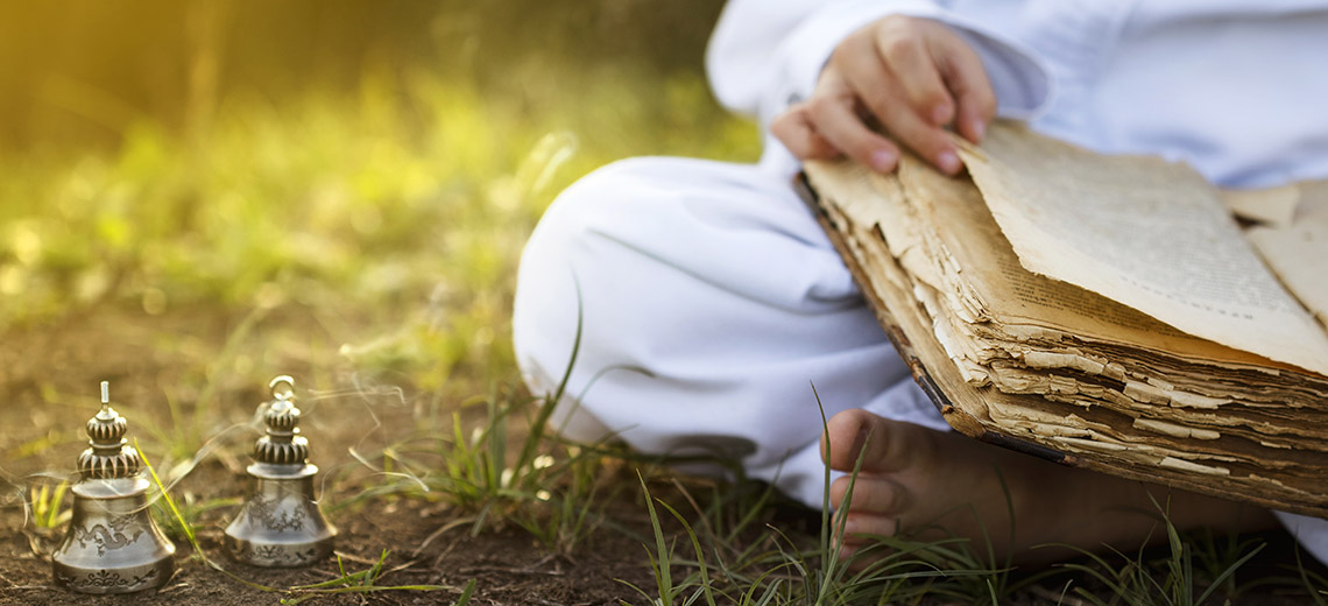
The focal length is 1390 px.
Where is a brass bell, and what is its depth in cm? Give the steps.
Location: (112, 518)
Opposite edges: (104, 381), (114, 592)
Size in the image = √((114 − 104)² + (592 − 381)²) = 211 px
True size ≈ 8.3 cm
Depth = focal length × true size / size in the image = 1390 × 8.3 / 211 = 54.7 cm
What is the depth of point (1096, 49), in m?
0.746
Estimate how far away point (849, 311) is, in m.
0.674
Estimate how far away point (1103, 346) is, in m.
0.521
